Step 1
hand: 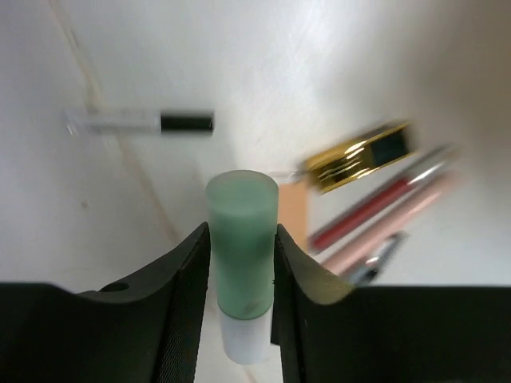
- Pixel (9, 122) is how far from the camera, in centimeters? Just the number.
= 19.8
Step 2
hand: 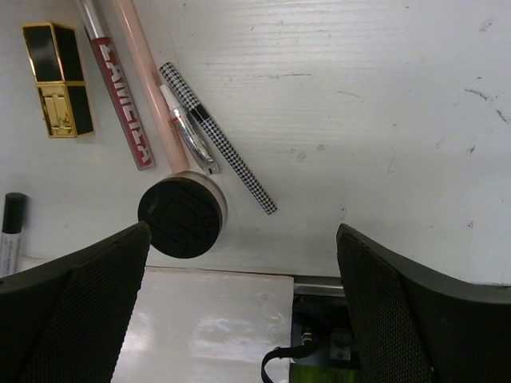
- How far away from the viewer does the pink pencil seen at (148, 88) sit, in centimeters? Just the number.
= 21.5
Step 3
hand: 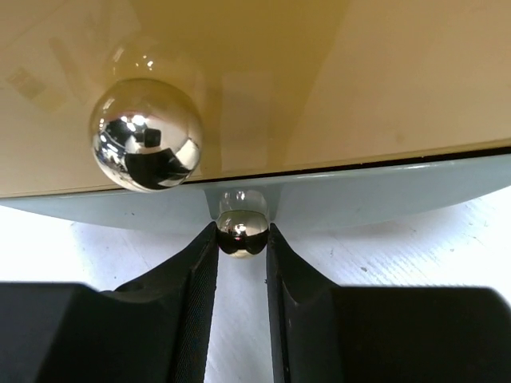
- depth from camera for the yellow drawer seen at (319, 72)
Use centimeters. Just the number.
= 7.6
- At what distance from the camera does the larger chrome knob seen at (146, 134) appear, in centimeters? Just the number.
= 7.6
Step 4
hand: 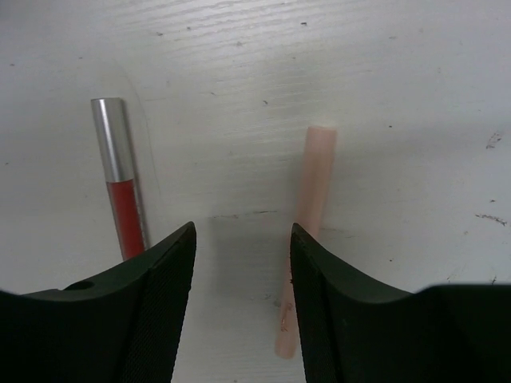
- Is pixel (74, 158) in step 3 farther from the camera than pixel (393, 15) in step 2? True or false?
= False
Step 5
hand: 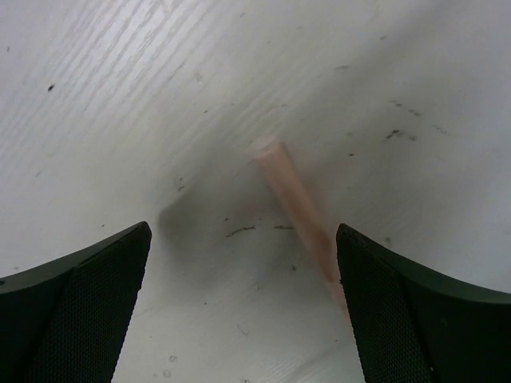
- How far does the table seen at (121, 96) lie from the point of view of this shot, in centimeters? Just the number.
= 13.3
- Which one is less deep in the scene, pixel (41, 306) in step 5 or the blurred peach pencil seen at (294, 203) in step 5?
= pixel (41, 306) in step 5
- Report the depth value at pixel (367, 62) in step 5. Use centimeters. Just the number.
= 12.8
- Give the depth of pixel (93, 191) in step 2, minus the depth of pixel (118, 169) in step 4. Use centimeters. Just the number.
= 9.9
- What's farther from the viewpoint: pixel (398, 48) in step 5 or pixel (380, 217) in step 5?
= pixel (380, 217) in step 5
